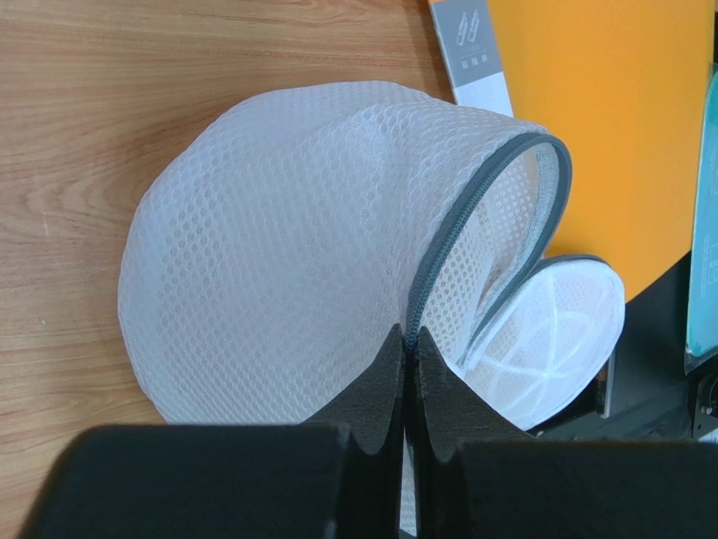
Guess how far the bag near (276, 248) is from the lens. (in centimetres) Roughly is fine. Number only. 17
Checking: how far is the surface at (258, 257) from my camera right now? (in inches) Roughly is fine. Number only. 7
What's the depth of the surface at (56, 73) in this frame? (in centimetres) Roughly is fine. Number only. 20
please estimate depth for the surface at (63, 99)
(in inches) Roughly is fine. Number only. 8
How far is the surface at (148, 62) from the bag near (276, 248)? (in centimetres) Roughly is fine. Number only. 11
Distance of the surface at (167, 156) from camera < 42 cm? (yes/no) Yes
